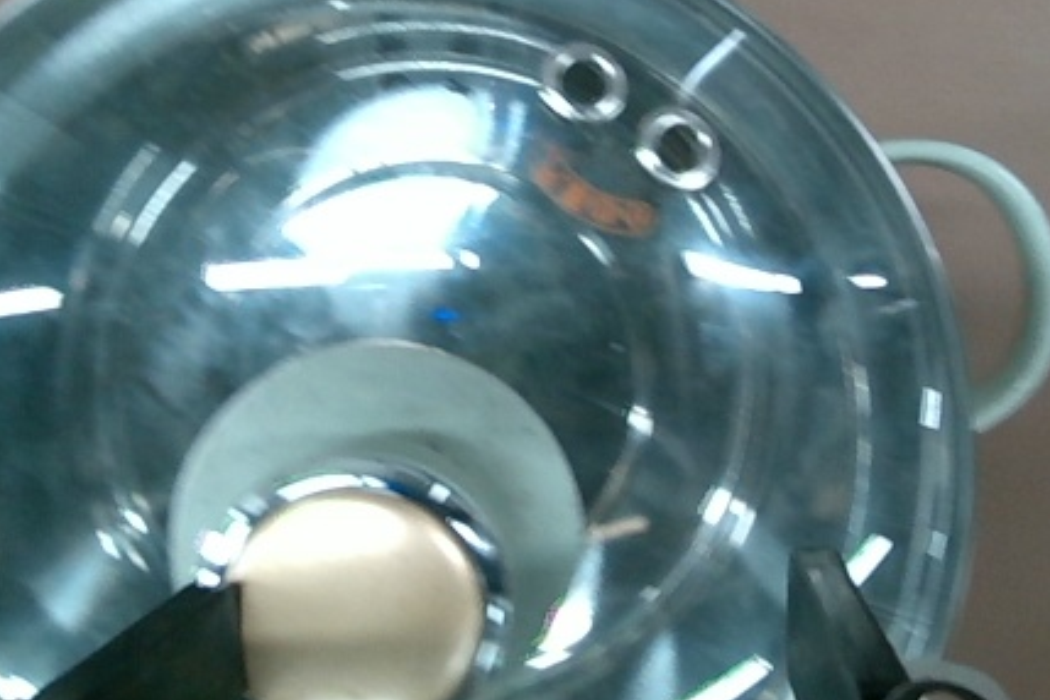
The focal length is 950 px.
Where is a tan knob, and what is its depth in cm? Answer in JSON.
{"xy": [361, 613], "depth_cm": 14.0}
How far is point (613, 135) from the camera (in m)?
0.23
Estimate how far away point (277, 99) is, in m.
0.23
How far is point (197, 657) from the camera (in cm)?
13.5
